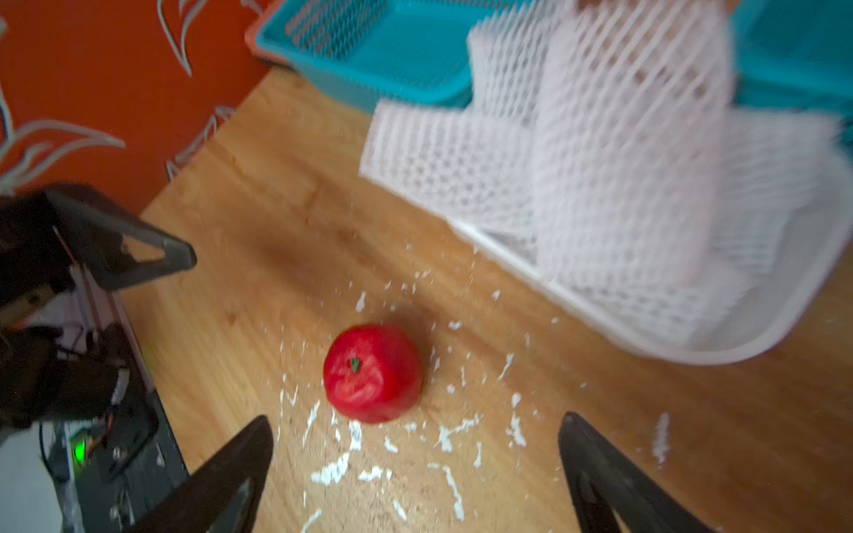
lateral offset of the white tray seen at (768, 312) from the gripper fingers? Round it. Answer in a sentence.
The left-right offset of the white tray with respect to the end effector is 18 centimetres to the right.
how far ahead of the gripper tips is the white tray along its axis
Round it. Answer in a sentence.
Along the tool axis, the white tray sits beyond the tool tip by 7 centimetres.
